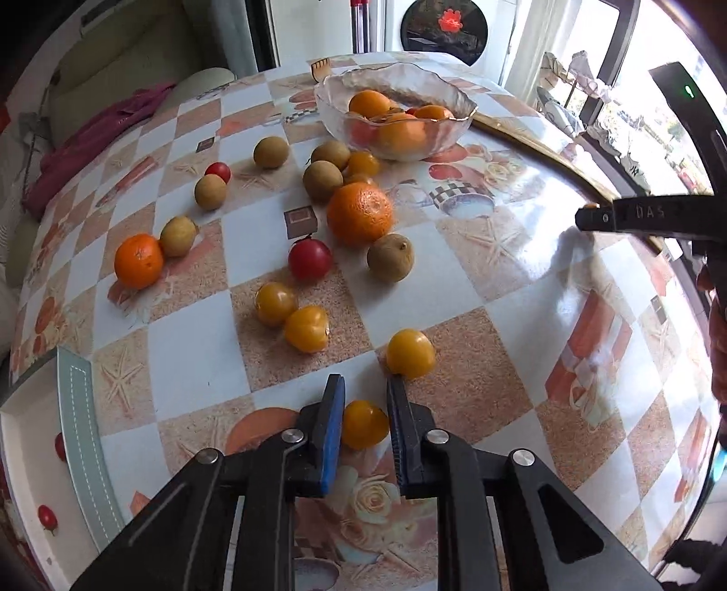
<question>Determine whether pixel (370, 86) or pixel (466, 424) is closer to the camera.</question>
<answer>pixel (466, 424)</answer>
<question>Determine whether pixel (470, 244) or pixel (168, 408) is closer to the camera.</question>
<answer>pixel (168, 408)</answer>
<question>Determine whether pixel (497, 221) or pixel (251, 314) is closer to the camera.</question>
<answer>pixel (251, 314)</answer>
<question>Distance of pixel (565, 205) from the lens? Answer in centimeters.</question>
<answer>18.6</answer>
